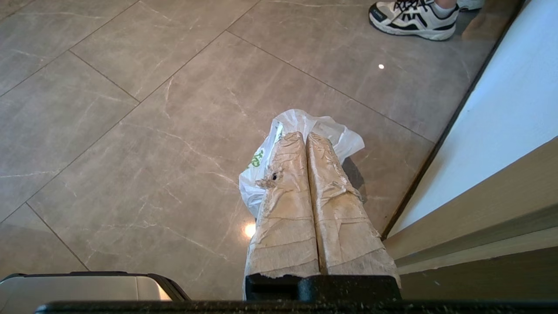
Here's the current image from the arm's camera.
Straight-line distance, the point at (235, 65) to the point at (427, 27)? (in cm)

67.4 centimeters or so.

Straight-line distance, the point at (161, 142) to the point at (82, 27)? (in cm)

66.4 centimeters or so.

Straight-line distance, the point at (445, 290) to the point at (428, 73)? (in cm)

80.0 centimeters or so.

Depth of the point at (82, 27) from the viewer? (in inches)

Approximately 42.8 inches.

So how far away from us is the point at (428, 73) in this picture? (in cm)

Close to 93.1 centimeters.

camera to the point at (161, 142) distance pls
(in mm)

The depth is 841 millimeters.

